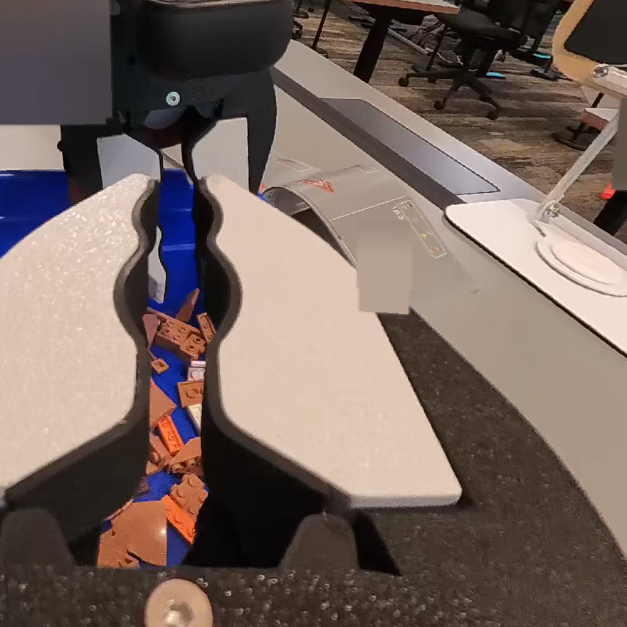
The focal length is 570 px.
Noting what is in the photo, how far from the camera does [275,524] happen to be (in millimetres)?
78

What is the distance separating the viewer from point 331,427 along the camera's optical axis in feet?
0.25

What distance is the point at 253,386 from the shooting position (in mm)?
79

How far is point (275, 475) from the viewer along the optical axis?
0.236ft

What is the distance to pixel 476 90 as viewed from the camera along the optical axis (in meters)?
4.11

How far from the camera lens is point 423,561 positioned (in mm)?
67

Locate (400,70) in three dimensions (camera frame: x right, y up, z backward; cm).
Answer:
(62.9, 190.1, -445.6)

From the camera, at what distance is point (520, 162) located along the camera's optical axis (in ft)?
11.54

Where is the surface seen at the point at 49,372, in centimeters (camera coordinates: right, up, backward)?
(-3.6, -0.8, -7.3)

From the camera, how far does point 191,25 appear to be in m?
0.13

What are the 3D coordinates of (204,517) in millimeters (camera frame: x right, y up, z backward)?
(-54, -91, -277)

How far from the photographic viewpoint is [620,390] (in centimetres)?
48.5
